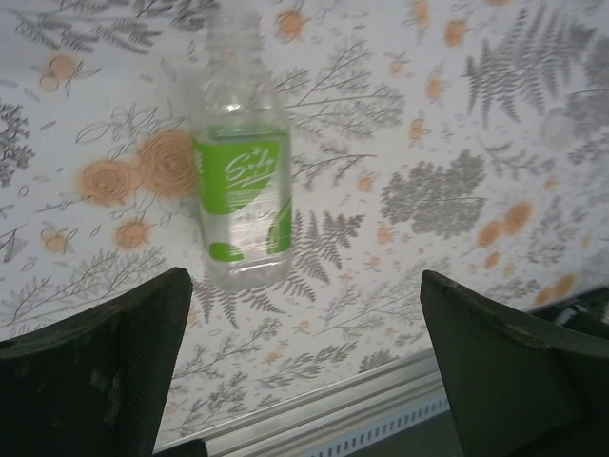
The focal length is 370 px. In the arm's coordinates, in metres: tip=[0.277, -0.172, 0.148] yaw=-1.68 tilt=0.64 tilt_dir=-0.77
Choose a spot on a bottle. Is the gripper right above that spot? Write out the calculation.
Bottle: pixel (248, 111)
Where the gripper would land: (248, 215)
Gap right in the picture ≈ 0.019 m
Gap up in the picture ≈ 0.054 m
Picture right, in the arm's axes = (cos(yaw), sin(yaw)) = (cos(-1.68), sin(-1.68)) = (-0.109, -0.994)
Picture up, in the arm's axes = (-sin(yaw), cos(yaw)) = (0.994, -0.109)
Move = gap right * picture right + gap up * picture up = 0.019 * (-0.109, -0.994) + 0.054 * (0.994, -0.109) = (0.052, -0.025) m
Goal = tip + move = (0.277, -0.172) + (0.052, -0.025) = (0.329, -0.197) m
Length of the move = sqrt(0.052^2 + (-0.025)^2) = 0.058 m
Lined up (within 0.02 m)? 0.058 >= 0.02, so no
